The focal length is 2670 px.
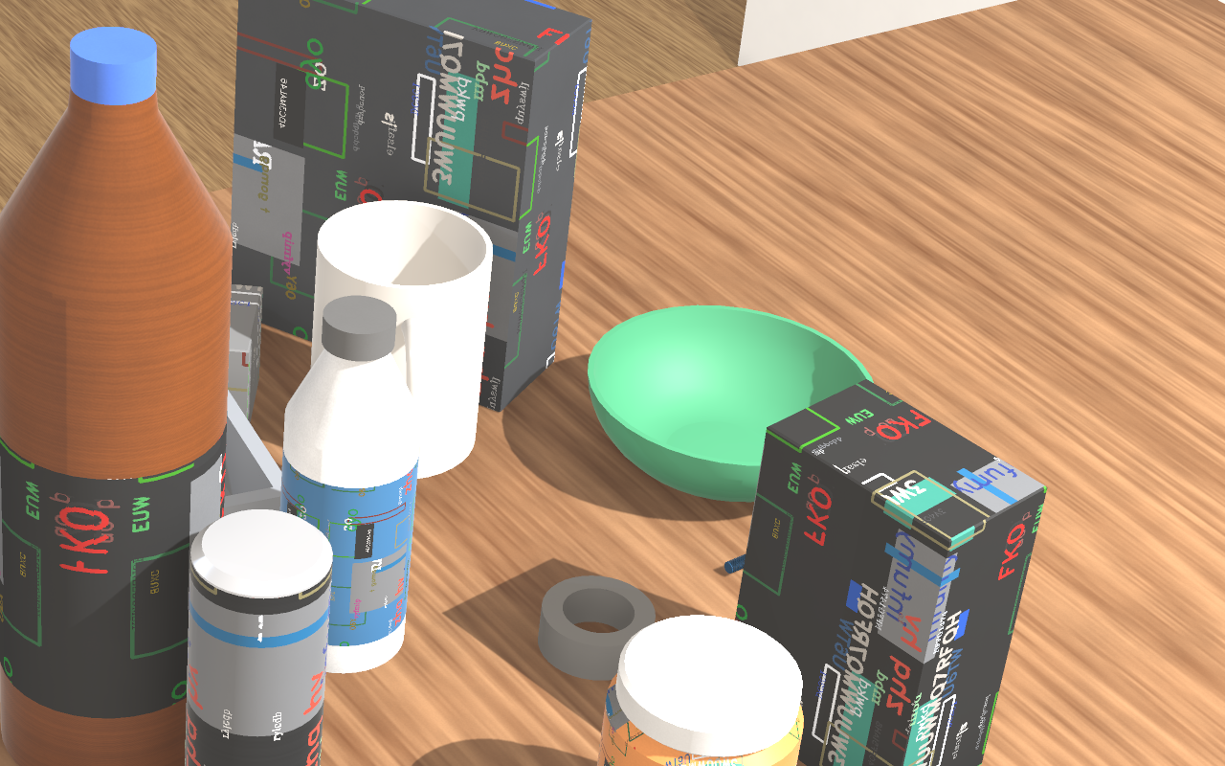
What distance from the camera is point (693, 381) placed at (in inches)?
53.17

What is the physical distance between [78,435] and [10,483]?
0.047 metres

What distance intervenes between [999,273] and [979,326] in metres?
0.064

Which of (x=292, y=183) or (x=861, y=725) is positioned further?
(x=292, y=183)

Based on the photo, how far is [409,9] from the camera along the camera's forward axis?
49.52 inches

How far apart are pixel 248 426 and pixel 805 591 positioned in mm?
286

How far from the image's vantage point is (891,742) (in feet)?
3.562

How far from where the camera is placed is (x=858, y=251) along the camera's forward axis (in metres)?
1.509

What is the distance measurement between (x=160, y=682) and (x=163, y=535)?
0.071 metres

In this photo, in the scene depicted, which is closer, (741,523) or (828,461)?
(828,461)

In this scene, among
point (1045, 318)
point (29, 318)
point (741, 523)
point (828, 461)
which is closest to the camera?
point (29, 318)

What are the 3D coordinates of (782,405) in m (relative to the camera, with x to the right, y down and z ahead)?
(0.086, 0.011, 1.344)

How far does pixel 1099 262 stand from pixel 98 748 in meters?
0.708

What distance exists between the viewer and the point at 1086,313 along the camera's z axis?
4.848 ft

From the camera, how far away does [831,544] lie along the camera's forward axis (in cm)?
107.4

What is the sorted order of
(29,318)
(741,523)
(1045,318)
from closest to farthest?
1. (29,318)
2. (741,523)
3. (1045,318)

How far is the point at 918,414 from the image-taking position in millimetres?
1098

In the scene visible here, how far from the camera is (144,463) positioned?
3.238 ft

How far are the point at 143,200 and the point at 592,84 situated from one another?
2414mm

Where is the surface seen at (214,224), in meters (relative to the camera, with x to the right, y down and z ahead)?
(-0.145, -0.058, 0.974)

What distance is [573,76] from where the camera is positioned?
127.4 centimetres

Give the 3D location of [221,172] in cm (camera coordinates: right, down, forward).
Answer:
(-44.7, -24.0, 304.5)
